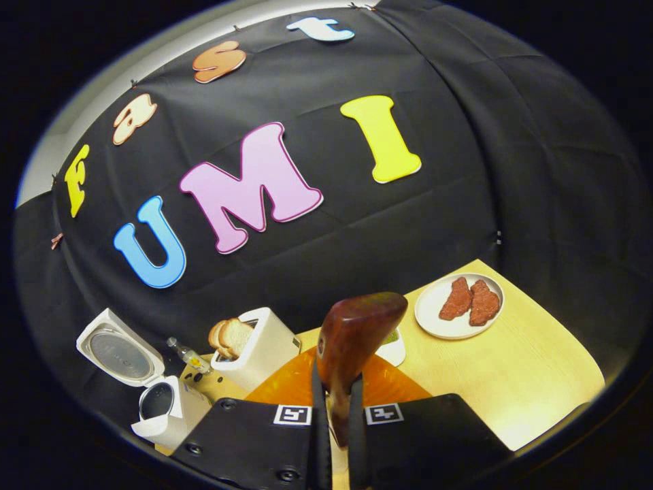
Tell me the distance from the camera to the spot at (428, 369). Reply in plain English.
Around 0.315 m.
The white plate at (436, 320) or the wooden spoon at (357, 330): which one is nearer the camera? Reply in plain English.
Looks like the wooden spoon.
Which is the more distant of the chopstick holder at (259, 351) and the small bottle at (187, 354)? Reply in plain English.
The small bottle, I'd say.
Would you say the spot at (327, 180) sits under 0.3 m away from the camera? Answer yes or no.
no
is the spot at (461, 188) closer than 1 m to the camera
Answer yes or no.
yes
